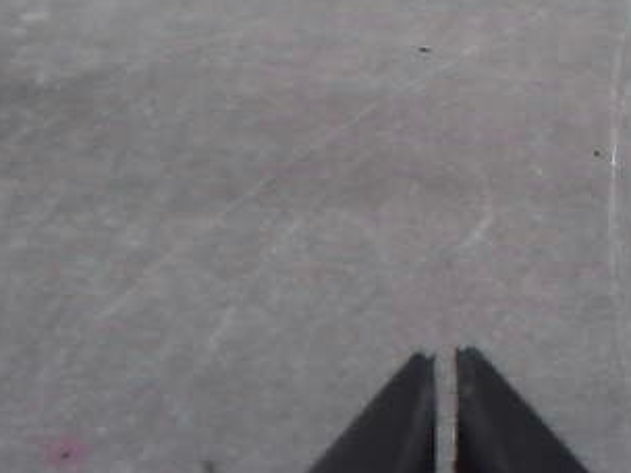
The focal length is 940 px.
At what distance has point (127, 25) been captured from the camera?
18.18 inches

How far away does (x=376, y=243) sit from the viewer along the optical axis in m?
0.329

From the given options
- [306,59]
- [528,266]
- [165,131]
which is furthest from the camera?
[306,59]

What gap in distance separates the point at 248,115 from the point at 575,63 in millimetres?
162

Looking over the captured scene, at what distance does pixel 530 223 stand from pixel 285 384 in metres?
0.115

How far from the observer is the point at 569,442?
0.259 meters

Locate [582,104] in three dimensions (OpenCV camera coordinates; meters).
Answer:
(0.119, -0.059, 0.406)

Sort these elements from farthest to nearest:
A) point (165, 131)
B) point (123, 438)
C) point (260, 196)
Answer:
1. point (165, 131)
2. point (260, 196)
3. point (123, 438)

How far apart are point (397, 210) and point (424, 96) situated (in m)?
0.087

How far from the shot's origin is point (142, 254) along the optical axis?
1.068 ft

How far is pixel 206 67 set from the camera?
16.92 inches

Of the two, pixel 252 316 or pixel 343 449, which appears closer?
pixel 343 449

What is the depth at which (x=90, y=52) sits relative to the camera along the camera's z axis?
43.9 centimetres

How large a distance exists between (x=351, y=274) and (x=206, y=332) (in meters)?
0.052

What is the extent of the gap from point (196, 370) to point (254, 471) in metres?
0.041

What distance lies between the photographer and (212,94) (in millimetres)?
411

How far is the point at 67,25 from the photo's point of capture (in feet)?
1.512

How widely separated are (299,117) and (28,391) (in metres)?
0.166

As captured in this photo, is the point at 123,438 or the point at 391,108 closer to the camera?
the point at 123,438

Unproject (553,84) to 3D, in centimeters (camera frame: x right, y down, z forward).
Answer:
(11.0, -7.0, 42.2)

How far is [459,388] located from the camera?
0.370 ft

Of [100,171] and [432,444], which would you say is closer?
[432,444]

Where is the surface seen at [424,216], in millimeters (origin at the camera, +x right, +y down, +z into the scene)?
(40, -7, 342)
